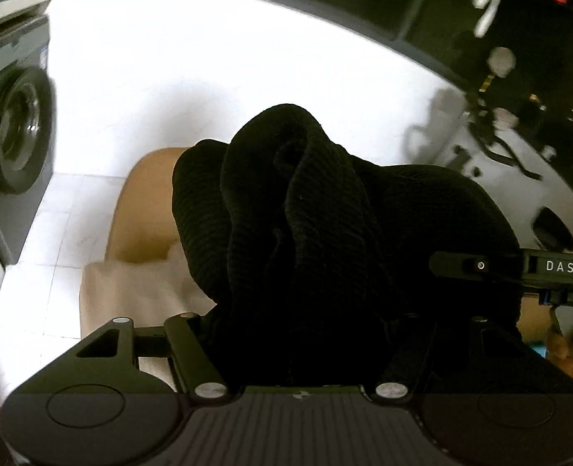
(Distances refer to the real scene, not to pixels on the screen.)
est. distance point [212, 45] to point [71, 168]: 0.99 m
point [331, 25] depth value: 1.17 m
farther item, point [200, 39] vs point [71, 168]: point [71, 168]
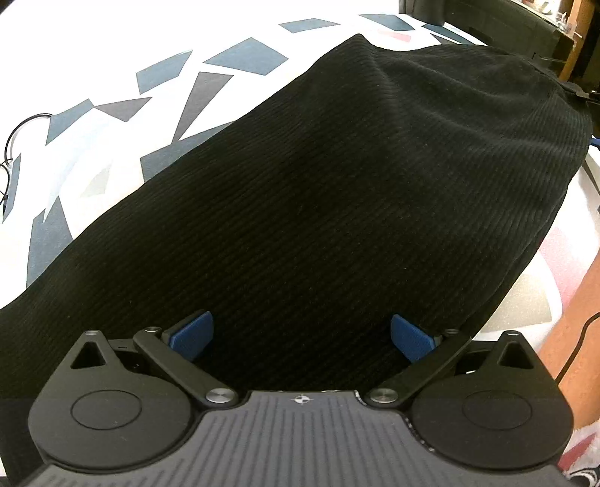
est. distance point [425, 243] to point [83, 342]: 0.18 m
point [83, 342] depth value: 0.07 m
farther item, point [73, 238] vs point [208, 97]: point [208, 97]
